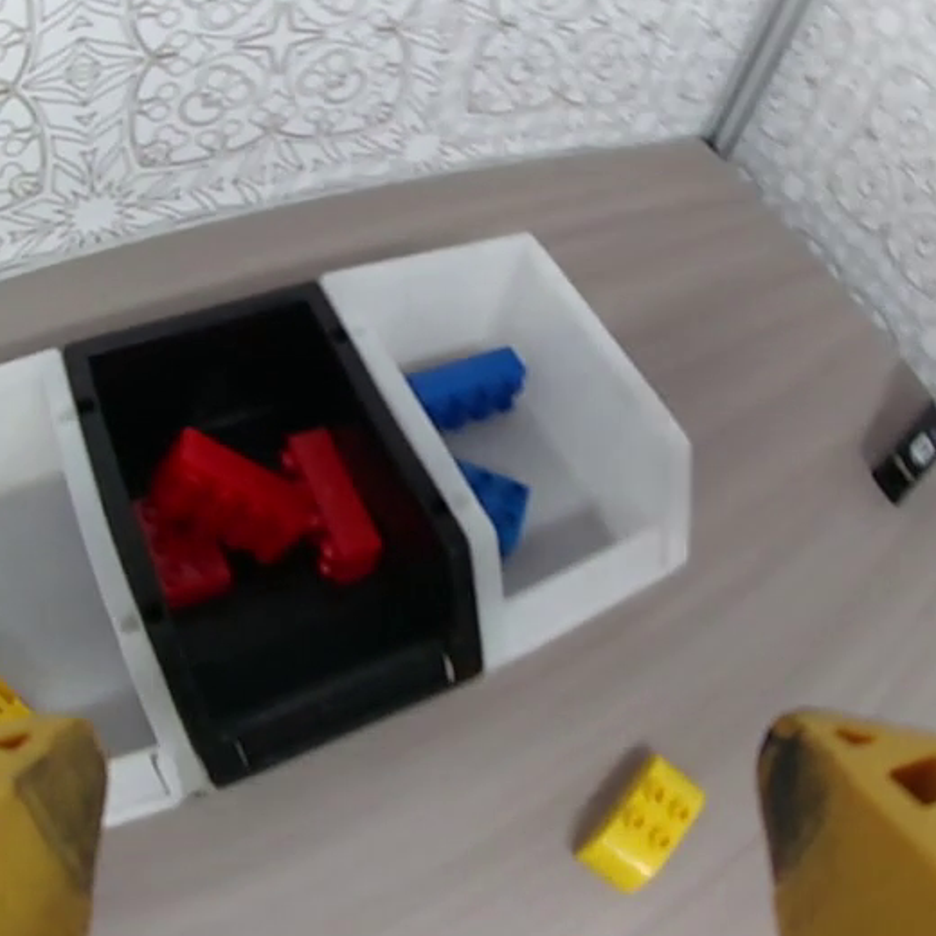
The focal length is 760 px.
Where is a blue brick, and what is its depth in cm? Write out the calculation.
Pixel: (468, 389)
Edge pixels: (462, 358), (480, 420)
Apparent size = sqrt((480 - 462)^2 + (420 - 358)^2) = 65 px
Actual size ≈ 3.5 cm
Depth = focal length * actual size / apparent size = 760 * 3.5 / 65 = 40.9 cm
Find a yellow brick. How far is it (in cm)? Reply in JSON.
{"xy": [659, 809], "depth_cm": 28.0}
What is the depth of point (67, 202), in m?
0.418
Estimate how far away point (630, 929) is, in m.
0.259
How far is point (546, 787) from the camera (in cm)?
29.5
